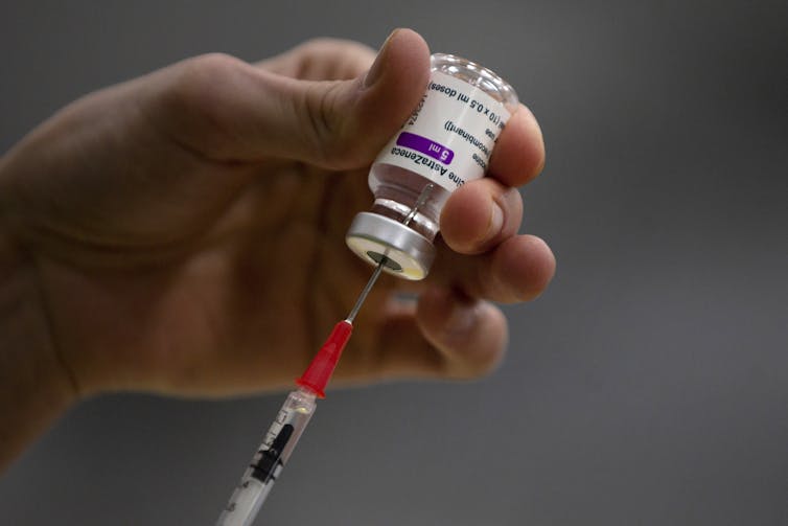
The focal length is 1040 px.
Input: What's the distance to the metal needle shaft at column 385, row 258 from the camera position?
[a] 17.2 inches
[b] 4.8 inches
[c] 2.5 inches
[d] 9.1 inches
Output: d
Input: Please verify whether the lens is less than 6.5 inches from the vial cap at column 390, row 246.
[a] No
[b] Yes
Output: a
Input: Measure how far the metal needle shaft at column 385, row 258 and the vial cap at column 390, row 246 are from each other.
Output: 0.5 inches.
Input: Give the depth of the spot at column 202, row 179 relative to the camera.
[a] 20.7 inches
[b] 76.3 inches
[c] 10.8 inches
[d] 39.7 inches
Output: c
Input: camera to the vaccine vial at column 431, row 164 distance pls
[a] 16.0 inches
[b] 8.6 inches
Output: b
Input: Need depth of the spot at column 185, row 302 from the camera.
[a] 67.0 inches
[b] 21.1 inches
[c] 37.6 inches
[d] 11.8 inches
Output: d
